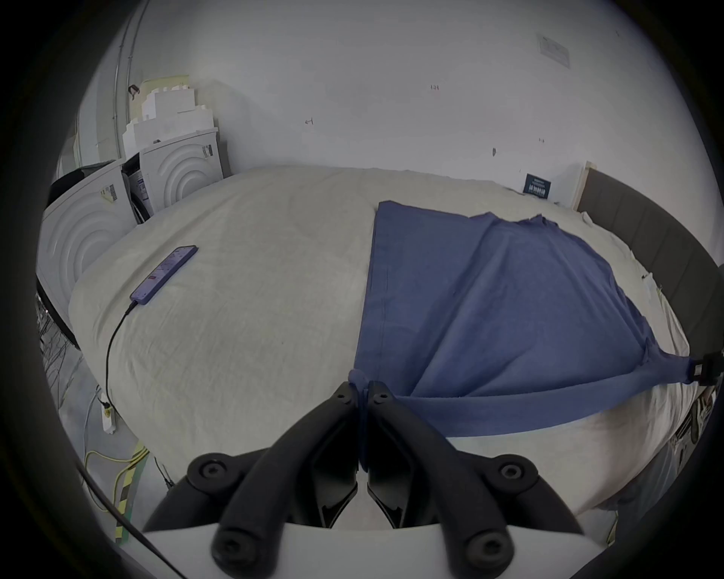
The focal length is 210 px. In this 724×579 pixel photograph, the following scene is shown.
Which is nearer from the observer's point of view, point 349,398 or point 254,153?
point 349,398

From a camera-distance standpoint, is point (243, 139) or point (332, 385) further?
point (243, 139)

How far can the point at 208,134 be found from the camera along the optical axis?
810 mm

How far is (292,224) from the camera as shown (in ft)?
1.293

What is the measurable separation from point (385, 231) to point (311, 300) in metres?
0.192

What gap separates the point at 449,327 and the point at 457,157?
1.058m

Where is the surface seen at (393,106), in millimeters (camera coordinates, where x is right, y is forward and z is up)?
(150, 783, 896)

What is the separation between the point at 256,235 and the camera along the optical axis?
365 mm

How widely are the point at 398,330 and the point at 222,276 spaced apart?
264 millimetres

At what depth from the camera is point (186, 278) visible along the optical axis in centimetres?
27.5

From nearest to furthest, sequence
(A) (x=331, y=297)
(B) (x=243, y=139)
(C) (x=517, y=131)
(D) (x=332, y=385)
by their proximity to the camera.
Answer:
(D) (x=332, y=385), (A) (x=331, y=297), (C) (x=517, y=131), (B) (x=243, y=139)

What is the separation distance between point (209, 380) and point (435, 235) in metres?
0.388

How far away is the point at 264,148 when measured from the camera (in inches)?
40.33

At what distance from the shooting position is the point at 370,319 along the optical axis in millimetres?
223

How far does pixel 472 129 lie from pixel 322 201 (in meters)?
0.901

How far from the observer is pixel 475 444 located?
125 millimetres

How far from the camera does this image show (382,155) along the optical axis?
96.3cm

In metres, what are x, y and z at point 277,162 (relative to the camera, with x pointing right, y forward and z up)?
(-0.515, 1.077, 0.775)

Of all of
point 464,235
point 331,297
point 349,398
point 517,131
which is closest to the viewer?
point 349,398

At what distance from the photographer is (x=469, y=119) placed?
734 millimetres

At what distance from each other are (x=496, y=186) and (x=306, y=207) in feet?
3.057

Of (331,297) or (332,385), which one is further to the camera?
(331,297)

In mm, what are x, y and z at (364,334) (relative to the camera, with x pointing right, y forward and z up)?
(2, 209, -44)
